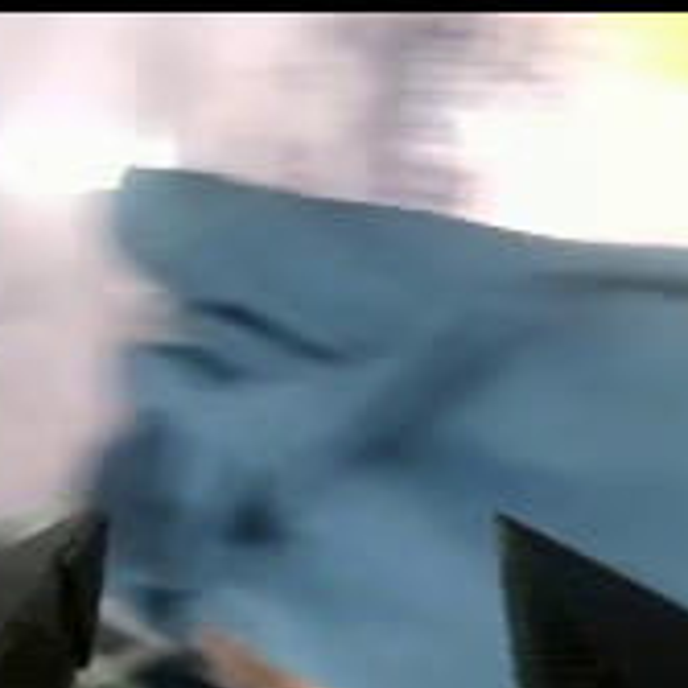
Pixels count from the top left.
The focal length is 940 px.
1. Tell me whether the spot at (x=286, y=574) is closer to the camera than the spot at (x=500, y=484). (yes/no)
No
2. Tell me whether the spot at (x=574, y=67) is closer to the camera than the spot at (x=282, y=385). (yes/no)
Yes
3. Tell me whether the spot at (x=376, y=92) is closer to the camera than the spot at (x=385, y=657). (yes/no)
Yes
4. Tell me the distance between the camera and the spot at (x=434, y=319). Measure in cm.
30.0
